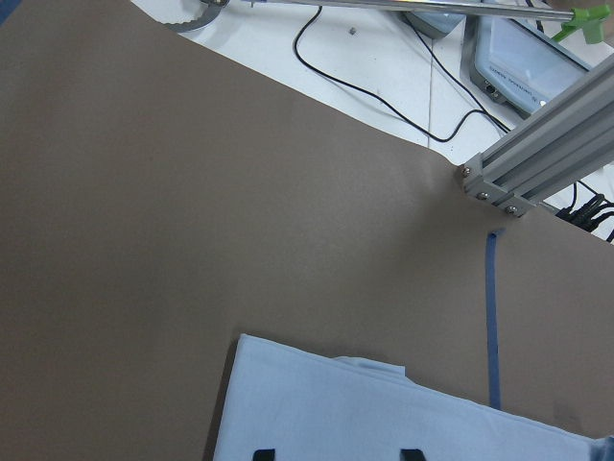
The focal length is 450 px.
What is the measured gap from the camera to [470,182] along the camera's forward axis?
389 millimetres

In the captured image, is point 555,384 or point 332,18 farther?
point 332,18

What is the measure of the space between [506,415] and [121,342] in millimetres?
264

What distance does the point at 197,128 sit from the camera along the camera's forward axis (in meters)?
0.311

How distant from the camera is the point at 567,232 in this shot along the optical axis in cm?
44.3

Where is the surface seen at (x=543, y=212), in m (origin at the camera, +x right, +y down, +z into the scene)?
(0.231, -0.020, 0.437)

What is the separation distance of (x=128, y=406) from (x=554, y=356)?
0.323m

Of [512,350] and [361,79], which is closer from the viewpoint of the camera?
[512,350]

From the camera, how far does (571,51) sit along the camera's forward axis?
0.842 m

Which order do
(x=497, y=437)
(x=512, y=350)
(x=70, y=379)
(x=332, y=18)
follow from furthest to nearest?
1. (x=332, y=18)
2. (x=512, y=350)
3. (x=497, y=437)
4. (x=70, y=379)

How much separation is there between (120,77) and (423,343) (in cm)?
27.8

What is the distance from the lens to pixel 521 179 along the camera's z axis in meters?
0.368

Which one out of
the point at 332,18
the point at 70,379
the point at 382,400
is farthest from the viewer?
the point at 332,18

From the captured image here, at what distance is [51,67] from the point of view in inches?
11.17

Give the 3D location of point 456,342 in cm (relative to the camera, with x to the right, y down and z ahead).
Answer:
(10.9, 8.0, 32.7)

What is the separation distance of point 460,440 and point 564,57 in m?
0.766

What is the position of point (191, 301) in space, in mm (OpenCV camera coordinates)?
(-67, 39, 259)

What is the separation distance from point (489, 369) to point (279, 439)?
0.565 ft

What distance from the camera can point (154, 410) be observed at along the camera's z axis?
0.748ft

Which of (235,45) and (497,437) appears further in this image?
(235,45)

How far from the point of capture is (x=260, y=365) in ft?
0.845

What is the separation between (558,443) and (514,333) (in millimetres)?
82

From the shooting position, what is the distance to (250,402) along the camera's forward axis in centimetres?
24.6
